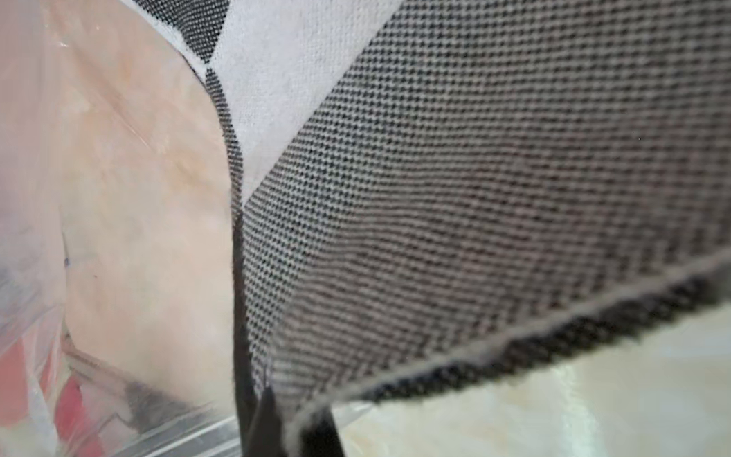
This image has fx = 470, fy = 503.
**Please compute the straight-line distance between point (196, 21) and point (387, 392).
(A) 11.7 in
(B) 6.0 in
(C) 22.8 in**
(B)

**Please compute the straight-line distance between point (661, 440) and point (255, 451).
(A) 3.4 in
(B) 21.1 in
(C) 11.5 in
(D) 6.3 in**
(D)

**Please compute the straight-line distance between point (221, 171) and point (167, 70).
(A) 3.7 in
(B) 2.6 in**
(B)

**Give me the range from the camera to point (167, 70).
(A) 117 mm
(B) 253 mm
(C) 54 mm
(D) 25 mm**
(B)

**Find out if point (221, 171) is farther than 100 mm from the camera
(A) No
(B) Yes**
(B)

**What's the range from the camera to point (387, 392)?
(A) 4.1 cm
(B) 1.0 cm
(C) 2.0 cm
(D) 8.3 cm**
(D)

